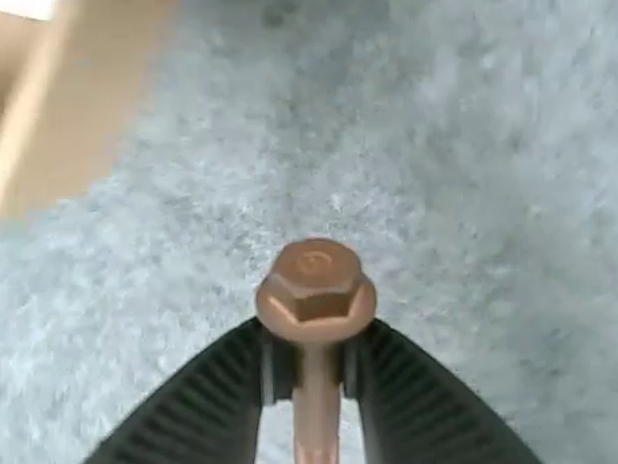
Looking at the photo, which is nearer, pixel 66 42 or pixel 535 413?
pixel 66 42

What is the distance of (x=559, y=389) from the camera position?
224 millimetres

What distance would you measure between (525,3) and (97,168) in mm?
147

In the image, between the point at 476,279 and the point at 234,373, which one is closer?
the point at 234,373

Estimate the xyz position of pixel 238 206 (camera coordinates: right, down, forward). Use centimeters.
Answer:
(-2.5, -0.9, 21.8)

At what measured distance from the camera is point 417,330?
0.224m

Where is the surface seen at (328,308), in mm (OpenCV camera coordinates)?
(4, 14, 113)

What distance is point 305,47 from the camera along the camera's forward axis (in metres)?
0.197

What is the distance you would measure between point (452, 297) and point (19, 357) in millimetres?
171

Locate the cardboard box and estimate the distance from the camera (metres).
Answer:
(59, 88), 0.147 metres

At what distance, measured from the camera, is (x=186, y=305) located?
0.233 meters

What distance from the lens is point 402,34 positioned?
0.192 m

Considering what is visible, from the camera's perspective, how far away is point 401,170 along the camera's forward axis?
0.206 m

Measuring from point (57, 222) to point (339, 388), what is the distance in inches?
5.73

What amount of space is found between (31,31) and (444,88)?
0.447 ft

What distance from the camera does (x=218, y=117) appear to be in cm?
20.9

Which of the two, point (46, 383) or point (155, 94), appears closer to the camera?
point (155, 94)

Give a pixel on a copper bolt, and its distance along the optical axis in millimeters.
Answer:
[313,301], 112 millimeters

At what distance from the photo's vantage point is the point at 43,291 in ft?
0.784
